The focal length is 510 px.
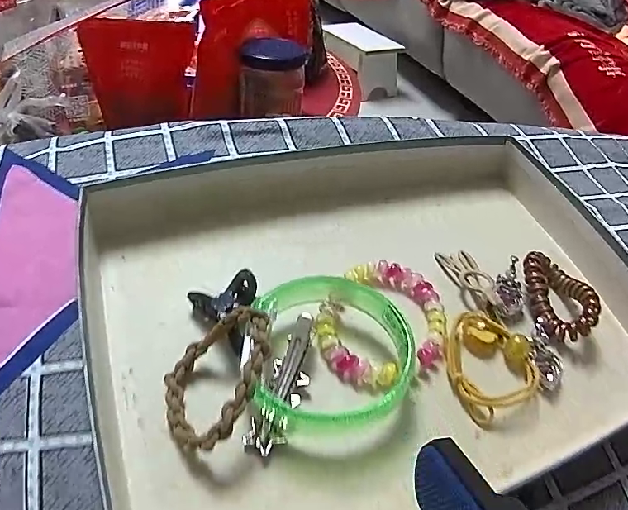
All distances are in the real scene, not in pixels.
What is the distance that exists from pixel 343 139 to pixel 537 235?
0.156 meters

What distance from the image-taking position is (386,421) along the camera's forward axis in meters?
0.207

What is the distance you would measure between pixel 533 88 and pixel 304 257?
3.589 feet

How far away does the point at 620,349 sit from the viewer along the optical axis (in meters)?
0.255

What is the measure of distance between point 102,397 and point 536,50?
4.164 ft

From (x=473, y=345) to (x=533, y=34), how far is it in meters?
1.199

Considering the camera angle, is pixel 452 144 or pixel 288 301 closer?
pixel 288 301

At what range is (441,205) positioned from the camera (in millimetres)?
326

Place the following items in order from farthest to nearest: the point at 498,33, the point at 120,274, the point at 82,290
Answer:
the point at 498,33 > the point at 120,274 > the point at 82,290

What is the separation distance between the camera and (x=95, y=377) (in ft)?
0.579

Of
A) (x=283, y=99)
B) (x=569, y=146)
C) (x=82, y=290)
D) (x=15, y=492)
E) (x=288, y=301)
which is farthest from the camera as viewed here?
(x=283, y=99)

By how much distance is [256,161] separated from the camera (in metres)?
0.287

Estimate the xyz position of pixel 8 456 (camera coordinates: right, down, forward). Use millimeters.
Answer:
(-123, 83, 171)

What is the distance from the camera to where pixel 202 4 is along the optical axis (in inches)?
26.28

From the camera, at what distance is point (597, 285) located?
288 mm

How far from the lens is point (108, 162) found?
0.332m

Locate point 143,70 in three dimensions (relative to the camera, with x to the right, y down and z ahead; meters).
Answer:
(-0.211, -0.244, 0.607)

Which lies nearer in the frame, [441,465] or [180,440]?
[441,465]

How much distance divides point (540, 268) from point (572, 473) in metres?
0.110

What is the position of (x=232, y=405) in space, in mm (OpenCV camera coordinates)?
(-29, 55, 180)

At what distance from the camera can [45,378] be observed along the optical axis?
0.202 metres

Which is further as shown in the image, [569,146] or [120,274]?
[569,146]

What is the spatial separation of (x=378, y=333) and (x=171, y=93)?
506 mm
